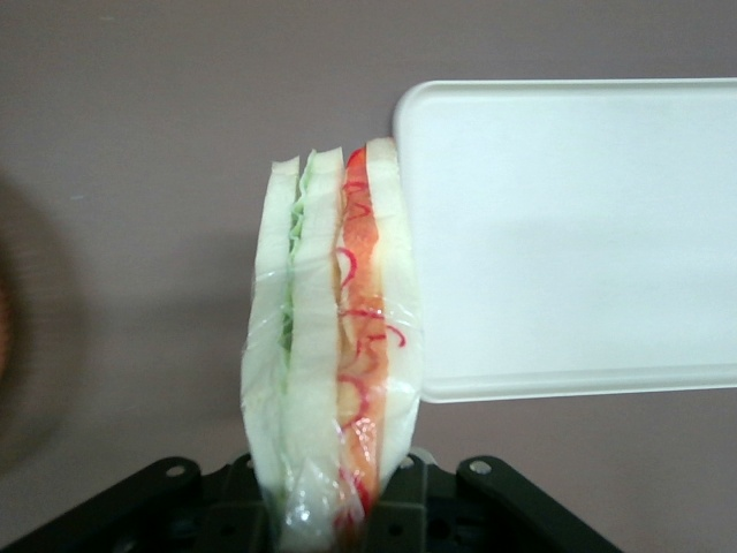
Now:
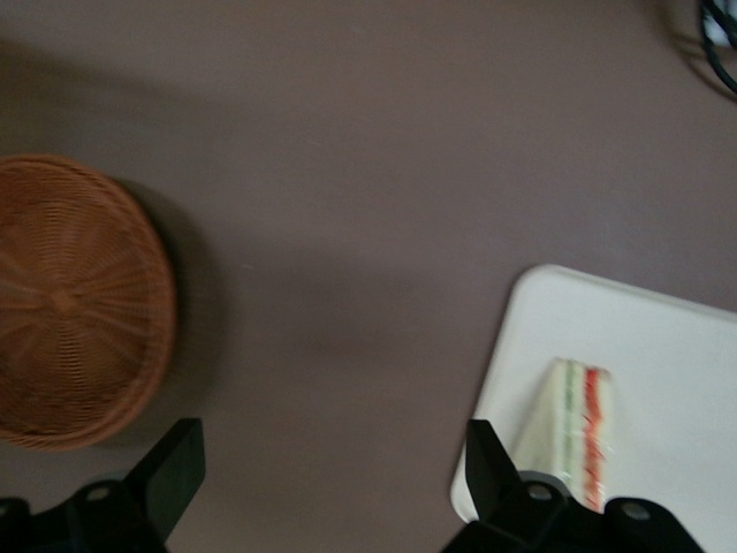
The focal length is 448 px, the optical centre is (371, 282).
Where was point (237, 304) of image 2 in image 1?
[78, 248]
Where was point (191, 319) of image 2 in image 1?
[24, 287]
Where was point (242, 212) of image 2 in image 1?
[40, 131]
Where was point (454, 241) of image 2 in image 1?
[310, 90]
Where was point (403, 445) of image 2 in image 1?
hidden
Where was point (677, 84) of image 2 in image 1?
out of view
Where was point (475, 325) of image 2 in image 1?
hidden
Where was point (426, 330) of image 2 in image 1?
hidden
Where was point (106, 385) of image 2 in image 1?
out of view
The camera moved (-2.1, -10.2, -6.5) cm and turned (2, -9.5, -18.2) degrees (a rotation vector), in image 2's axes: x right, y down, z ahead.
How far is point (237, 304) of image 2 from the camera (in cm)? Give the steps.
Match in image 1: (78, 248)
Lens distortion: small
With the camera's turn undone = (78, 248) rotated by (-2, 9.5, 18.2) degrees = (194, 195)
Parallax in y = 195 - 304 = -109 px
Pixels from centre = 195 - 282 = -87 px
Depth = (focal length * move down - pixels from centre * move ahead) / parallax = (448 * (-10.2) - (-87) * (-6.5)) / (-109) = (-4569.6 - 565.5) / (-109) = -5135.1 / (-109) = 47.1 cm
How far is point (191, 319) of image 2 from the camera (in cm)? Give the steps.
Match in image 1: (24, 287)
Lens distortion: small
With the camera's turn undone = (24, 287) rotated by (-2, 9.5, 18.2) degrees = (141, 215)
Parallax in y = 215 - 319 = -104 px
Pixels from centre = 215 - 282 = -67 px
Depth = (focal length * move down - pixels from centre * move ahead) / parallax = (448 * (-10.2) - (-67) * (-6.5)) / (-104) = (-4569.6 - 435.5) / (-104) = -5005.1 / (-104) = 48.1 cm
